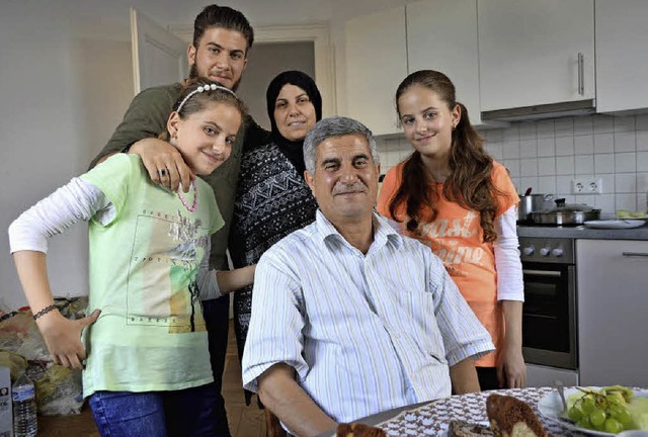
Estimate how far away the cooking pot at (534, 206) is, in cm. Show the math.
Opposite edges: (518, 207), (553, 207)
Physical size ≈ 19.2 cm
Size in pixels = 553 - 518 = 35 px
Focal length ≈ 580 px
Distance from the camera = focal length · physical size / size in pixels = 580 · 19.2 / 35 = 318.2 cm
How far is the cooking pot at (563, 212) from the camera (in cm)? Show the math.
Opposite edges: (527, 215), (600, 215)
Physical size ≈ 37.4 cm
Size in pixels = 600 - 527 = 73 px
Distance from the camera = focal length · physical size / size in pixels = 580 · 37.4 / 73 = 297.2 cm
